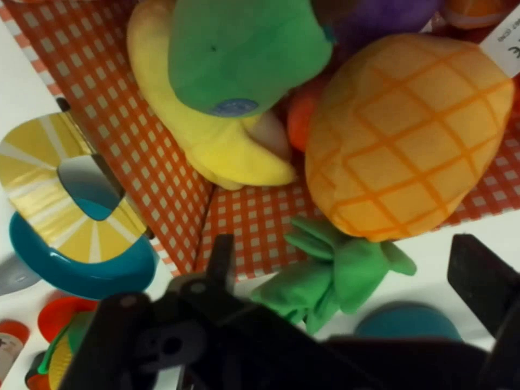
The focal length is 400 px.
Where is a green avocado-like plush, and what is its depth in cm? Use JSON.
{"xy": [245, 54], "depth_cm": 15.1}
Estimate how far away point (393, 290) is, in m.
0.372
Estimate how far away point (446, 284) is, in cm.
36.3
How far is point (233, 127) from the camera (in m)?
0.221
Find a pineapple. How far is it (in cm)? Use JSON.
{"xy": [408, 136], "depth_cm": 15.8}
